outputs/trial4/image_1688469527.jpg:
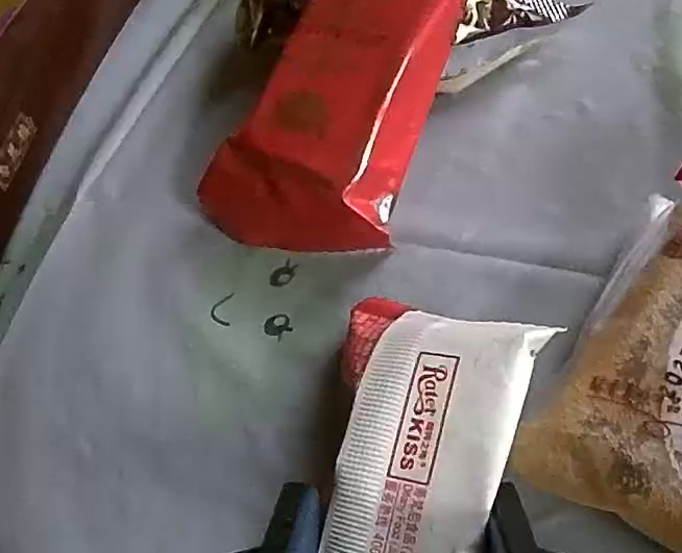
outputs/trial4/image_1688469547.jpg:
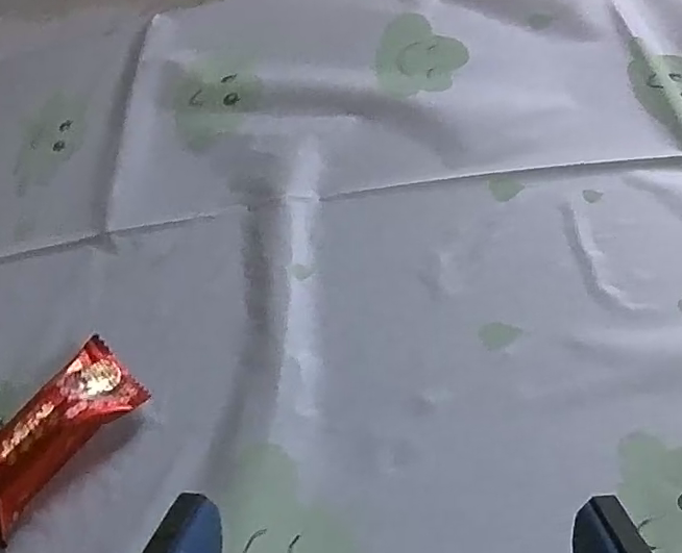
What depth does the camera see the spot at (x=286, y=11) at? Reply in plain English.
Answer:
Seen from the camera, the spot at (x=286, y=11) lies at a depth of 33.9 cm.
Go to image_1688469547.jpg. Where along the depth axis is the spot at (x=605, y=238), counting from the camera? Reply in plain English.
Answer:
Judging by eye, the spot at (x=605, y=238) is 22.7 cm from the camera.
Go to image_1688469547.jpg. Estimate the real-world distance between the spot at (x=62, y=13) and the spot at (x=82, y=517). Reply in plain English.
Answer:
As the crow flies, the spot at (x=62, y=13) to the spot at (x=82, y=517) is 58.9 cm.
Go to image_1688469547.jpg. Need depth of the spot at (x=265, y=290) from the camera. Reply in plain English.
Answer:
The scene depth at the spot at (x=265, y=290) is 23.7 cm.
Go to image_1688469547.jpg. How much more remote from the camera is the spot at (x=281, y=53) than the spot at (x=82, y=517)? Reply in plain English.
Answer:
Relative to the spot at (x=82, y=517), the spot at (x=281, y=53) is further back by 12.0 cm.
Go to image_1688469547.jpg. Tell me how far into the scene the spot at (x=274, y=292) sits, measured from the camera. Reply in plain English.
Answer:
Looking through the camera, the spot at (x=274, y=292) is about 23.6 cm away.
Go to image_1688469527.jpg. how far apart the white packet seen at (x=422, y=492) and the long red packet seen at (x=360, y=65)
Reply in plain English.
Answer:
As the crow flies, the white packet seen at (x=422, y=492) to the long red packet seen at (x=360, y=65) is 10.6 cm.
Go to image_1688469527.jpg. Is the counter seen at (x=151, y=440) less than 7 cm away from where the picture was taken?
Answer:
no
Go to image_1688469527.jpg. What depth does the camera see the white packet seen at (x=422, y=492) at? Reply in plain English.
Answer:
From the lens, the white packet seen at (x=422, y=492) is about 10.6 cm away.
